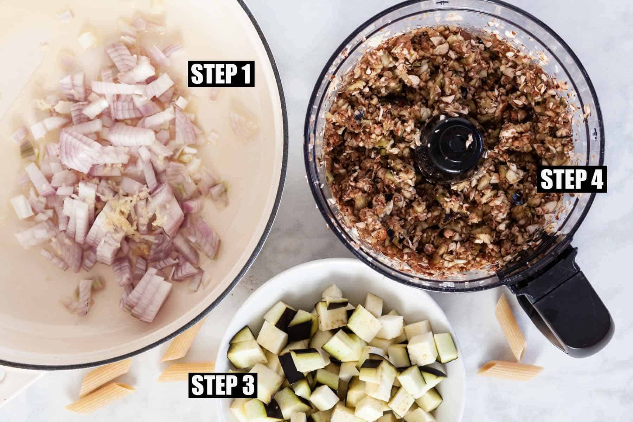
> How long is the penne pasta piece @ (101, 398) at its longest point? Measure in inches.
Approx. 1.8 inches.
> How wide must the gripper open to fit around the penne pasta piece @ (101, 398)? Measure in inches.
Approx. 0.5 inches.
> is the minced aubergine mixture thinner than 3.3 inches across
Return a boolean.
False
